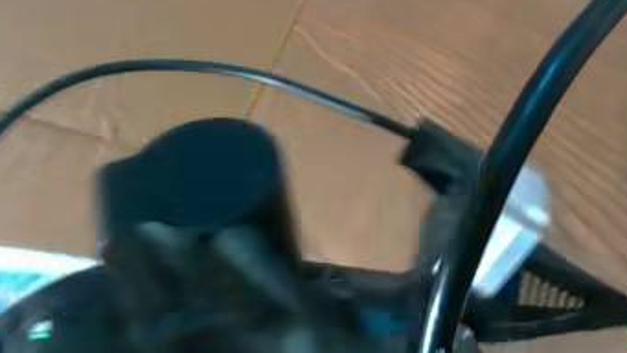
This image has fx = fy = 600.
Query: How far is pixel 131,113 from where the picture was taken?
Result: 0.913 meters.
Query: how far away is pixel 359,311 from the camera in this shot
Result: 0.261 meters.
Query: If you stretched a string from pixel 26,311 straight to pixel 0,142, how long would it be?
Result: 0.661 meters.
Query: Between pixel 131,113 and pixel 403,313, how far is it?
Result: 0.734 meters.
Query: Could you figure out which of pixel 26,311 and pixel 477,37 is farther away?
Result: Pixel 477,37.
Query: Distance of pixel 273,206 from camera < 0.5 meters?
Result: Yes.
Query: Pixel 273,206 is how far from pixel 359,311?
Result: 0.071 meters.
